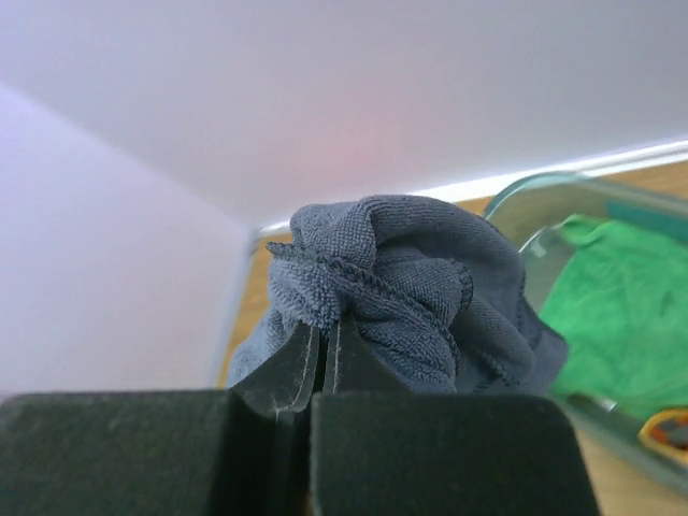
Q: How far back from the lens is the surface at (x=114, y=374)?
(1) 1146 mm
(2) 361 mm
(3) 530 mm
(4) 780 mm
A: 4
Q: distance from the surface at (x=531, y=69) to the surface at (x=114, y=374)?
(1) 398 mm
(2) 833 mm
(3) 91 mm
(4) 191 mm
A: 2
Q: depth from camera for the surface at (x=659, y=51)
(1) 205 mm
(2) 431 mm
A: 2
Q: distance the surface at (x=417, y=268) and the surface at (x=161, y=297)
(1) 1279 mm
(2) 833 mm
A: 2
Q: Which one is deeper in the image, the surface at (x=161, y=297) or the surface at (x=70, y=356)?
(1) the surface at (x=161, y=297)
(2) the surface at (x=70, y=356)
A: 1
Q: The surface at (x=531, y=69) — depth?
(1) 225 mm
(2) 481 mm
(3) 1030 mm
(4) 105 mm
A: 2
Q: Identify the one closer to the camera: the surface at (x=417, y=268) or the surface at (x=629, y=486).
(1) the surface at (x=629, y=486)
(2) the surface at (x=417, y=268)
A: 2
